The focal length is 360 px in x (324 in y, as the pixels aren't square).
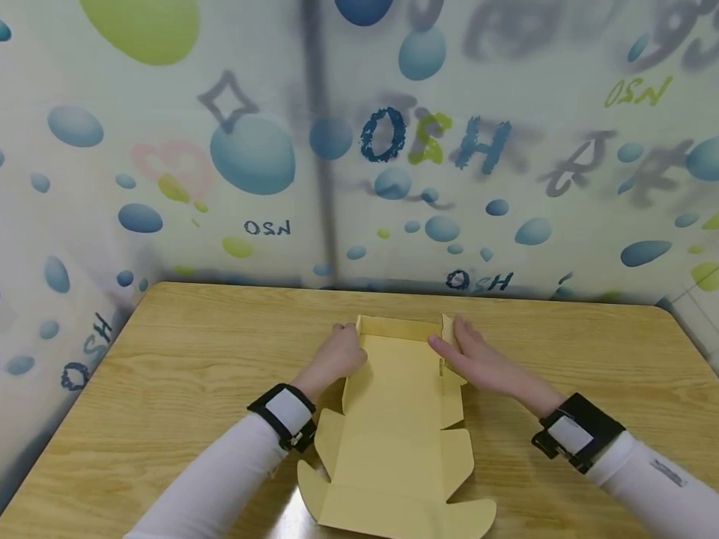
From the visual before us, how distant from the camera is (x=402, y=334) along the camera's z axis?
61.5 centimetres

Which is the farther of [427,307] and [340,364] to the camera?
[427,307]

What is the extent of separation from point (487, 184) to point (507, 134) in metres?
0.09

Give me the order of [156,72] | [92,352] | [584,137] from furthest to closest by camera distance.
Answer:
1. [92,352]
2. [584,137]
3. [156,72]

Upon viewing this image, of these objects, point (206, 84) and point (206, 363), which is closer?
point (206, 84)

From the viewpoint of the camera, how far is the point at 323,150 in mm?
490

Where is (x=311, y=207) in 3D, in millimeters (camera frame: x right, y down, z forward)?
(-77, -110, 566)

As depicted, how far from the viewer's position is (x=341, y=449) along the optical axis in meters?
0.47

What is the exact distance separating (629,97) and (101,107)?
66.4 cm

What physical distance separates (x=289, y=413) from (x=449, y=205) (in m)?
0.41

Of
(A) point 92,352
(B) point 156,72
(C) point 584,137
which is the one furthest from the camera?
(A) point 92,352

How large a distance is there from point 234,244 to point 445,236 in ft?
1.24

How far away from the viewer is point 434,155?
0.52 metres

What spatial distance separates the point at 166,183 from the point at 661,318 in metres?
0.90

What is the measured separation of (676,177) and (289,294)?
635mm

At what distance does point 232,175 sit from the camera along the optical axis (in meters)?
0.53

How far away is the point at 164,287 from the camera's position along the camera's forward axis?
0.70 meters

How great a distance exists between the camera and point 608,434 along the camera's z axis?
1.209 feet

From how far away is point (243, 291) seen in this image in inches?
27.35

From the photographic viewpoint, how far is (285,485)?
447 millimetres

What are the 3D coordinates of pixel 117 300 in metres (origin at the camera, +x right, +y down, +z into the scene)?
(-0.427, 0.061, 0.622)

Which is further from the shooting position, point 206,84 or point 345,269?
point 345,269

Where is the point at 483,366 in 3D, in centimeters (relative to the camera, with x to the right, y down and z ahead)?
(15.2, 13.2, 44.1)
